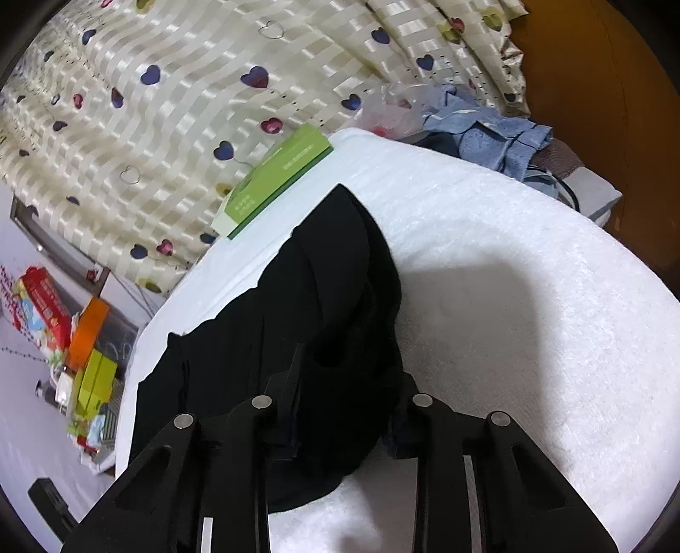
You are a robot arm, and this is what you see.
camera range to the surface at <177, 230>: 51.1 cm
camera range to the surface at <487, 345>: 10.1 cm
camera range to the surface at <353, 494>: 9.6 cm
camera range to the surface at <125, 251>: 47.0 cm
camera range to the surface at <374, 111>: 46.2 cm
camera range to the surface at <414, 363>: 11.9 cm
